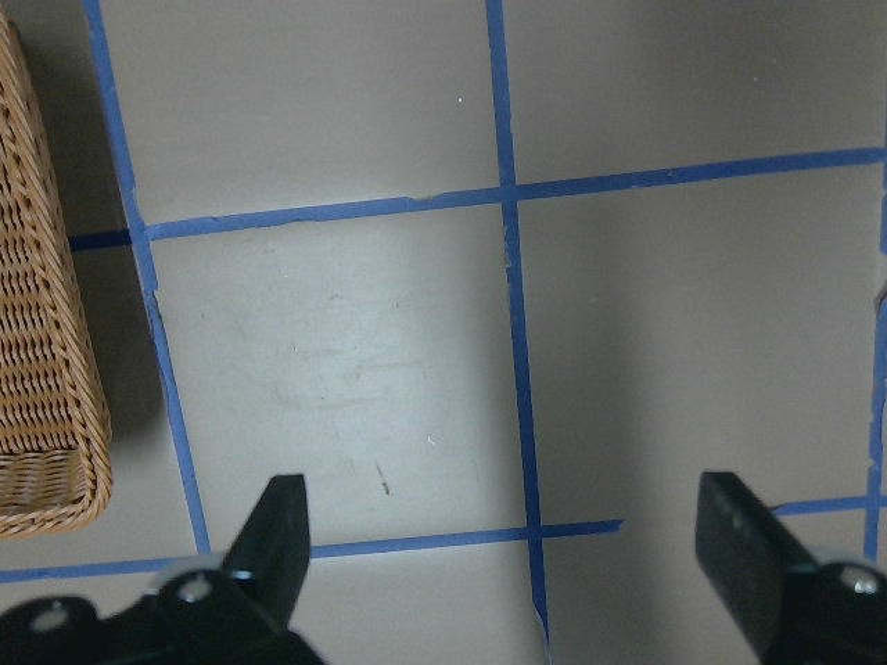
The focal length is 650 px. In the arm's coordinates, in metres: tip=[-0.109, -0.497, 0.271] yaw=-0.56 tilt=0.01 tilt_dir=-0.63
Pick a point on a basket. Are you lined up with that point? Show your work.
Basket: at (53, 412)
Going straight down, the gripper lands at: (478, 304)
Gap right in the picture ≈ -0.281 m
Gap up in the picture ≈ -0.064 m
Picture right, in the arm's axes = (cos(yaw), sin(yaw)) = (cos(-0.56), sin(-0.56)) = (0.847, -0.531)
Picture up, in the arm's axes = (-sin(yaw), cos(yaw)) = (0.531, 0.847)
Move = gap right · picture right + gap up · picture up = -0.281 · (0.847, -0.531) + (-0.064) · (0.531, 0.847) = (-0.272, 0.095) m
Goal = tip + move = (-0.109, -0.497) + (-0.272, 0.095) = (-0.381, -0.402) m
Distance to move = √((-0.272)² + 0.095²) = 0.288 m
Lined up (within 0.02 m)? 0.288 ≥ 0.02, so no
